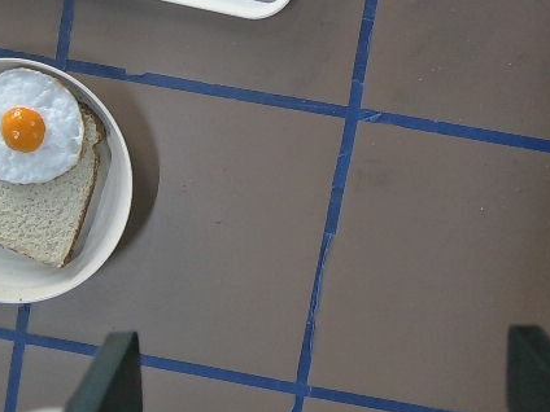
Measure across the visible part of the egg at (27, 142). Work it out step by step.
Real span ≈ 9.0 cm
Opposite edges: (27, 69), (27, 183)
Apparent span = 183 − 69 = 114 px
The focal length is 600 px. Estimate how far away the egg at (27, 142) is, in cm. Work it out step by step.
Depth = focal length × real span ÷ apparent span = 600 × 9.0 ÷ 114 = 47.4 cm
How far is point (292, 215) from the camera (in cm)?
49.7
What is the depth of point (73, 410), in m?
0.111
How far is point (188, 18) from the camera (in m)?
0.488
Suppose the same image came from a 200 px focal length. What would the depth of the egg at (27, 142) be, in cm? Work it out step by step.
Depth = focal length × real span ÷ apparent span = 200 × 9.0 ÷ 114 = 15.8 cm
